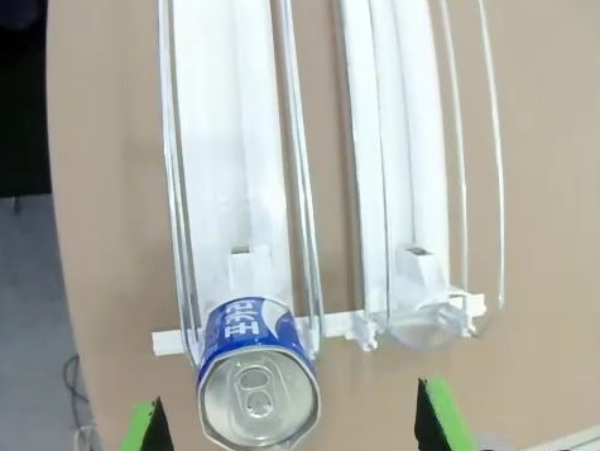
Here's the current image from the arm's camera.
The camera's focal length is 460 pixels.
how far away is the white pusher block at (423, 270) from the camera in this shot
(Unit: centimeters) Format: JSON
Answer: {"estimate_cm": 27}
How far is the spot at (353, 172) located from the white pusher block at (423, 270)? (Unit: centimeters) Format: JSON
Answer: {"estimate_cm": 8}
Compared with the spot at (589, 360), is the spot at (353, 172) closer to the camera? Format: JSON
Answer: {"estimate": true}
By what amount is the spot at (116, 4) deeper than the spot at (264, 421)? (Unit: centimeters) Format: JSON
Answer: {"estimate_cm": 10}
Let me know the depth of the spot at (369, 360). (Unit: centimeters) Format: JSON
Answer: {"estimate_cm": 33}
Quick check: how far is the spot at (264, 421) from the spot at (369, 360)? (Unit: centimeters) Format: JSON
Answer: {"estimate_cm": 17}
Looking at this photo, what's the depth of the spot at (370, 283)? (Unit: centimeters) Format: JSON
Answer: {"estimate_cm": 31}
